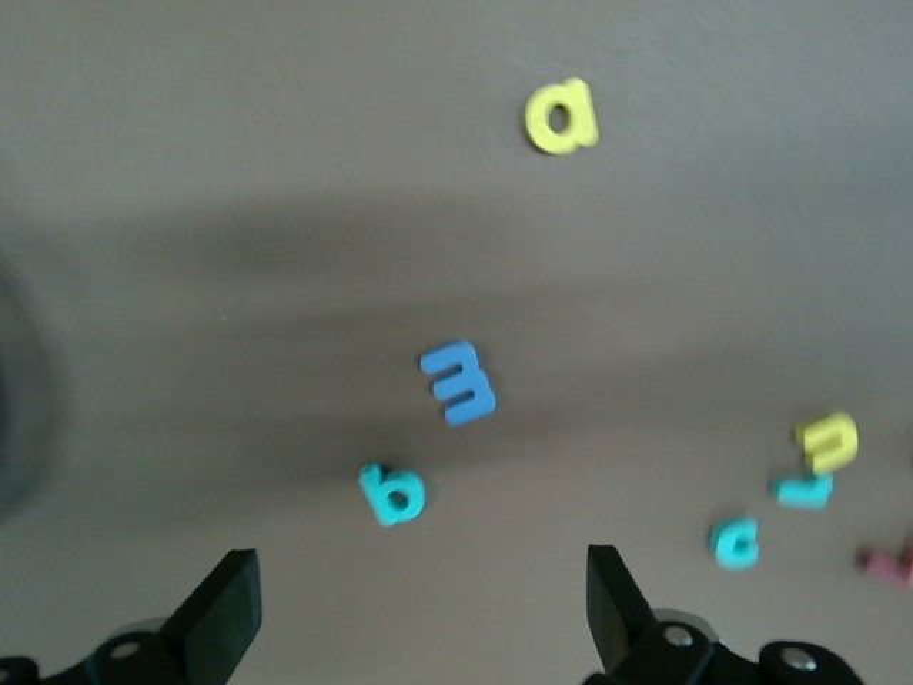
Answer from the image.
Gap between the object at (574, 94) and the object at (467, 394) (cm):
8
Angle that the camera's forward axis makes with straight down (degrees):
19
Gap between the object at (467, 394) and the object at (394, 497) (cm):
3
